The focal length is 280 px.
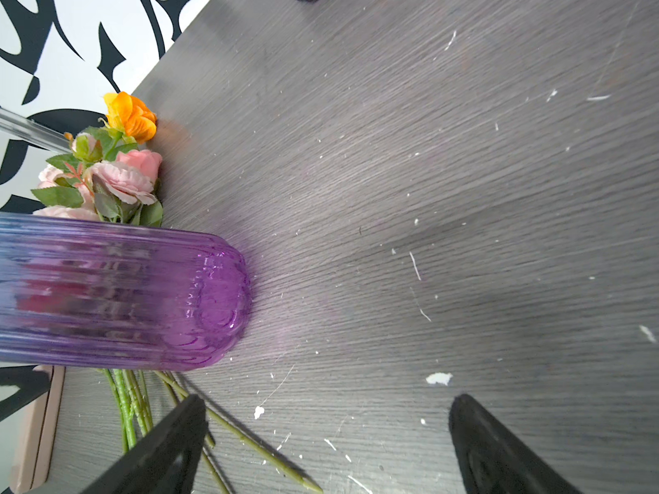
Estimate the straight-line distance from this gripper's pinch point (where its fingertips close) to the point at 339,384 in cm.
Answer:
8.5

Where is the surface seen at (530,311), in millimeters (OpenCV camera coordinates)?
(92, 27, 125)

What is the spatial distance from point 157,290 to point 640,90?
0.273 metres

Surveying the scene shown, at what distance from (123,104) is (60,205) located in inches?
6.79

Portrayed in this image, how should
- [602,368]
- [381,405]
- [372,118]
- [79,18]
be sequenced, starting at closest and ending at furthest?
[602,368] < [381,405] < [372,118] < [79,18]

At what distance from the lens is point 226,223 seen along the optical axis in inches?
10.97

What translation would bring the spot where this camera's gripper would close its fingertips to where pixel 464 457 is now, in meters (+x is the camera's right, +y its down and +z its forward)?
(0.042, 0.009, -0.010)

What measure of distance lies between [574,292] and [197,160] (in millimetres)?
367

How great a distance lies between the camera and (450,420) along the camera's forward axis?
9.4cm

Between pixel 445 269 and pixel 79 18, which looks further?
pixel 79 18

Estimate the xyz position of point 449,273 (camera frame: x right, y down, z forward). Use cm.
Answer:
(6.5, 1.3, 14.8)

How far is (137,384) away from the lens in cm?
30.9

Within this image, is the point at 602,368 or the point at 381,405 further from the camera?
the point at 381,405

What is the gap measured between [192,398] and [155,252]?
0.130m

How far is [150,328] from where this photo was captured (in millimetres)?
183

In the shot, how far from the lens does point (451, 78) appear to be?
0.559 feet

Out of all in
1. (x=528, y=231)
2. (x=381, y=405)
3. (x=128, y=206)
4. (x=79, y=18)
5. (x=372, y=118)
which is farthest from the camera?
(x=79, y=18)

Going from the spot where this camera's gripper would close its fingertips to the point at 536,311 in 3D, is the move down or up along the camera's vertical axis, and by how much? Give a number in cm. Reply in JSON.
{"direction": "up", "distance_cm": 2.4}

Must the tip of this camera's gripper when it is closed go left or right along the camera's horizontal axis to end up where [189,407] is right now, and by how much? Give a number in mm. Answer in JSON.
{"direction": "left", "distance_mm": 43}

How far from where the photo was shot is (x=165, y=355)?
18.9 cm

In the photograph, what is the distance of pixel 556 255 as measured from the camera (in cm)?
12.4

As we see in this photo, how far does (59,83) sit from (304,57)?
1.967 feet

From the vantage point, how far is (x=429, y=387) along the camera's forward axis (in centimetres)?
14.3

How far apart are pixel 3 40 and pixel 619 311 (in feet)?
2.747

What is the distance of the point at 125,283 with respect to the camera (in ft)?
0.583

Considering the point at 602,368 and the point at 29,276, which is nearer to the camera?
the point at 602,368

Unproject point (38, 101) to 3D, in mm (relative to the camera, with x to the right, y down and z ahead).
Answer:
(-603, -284, 582)
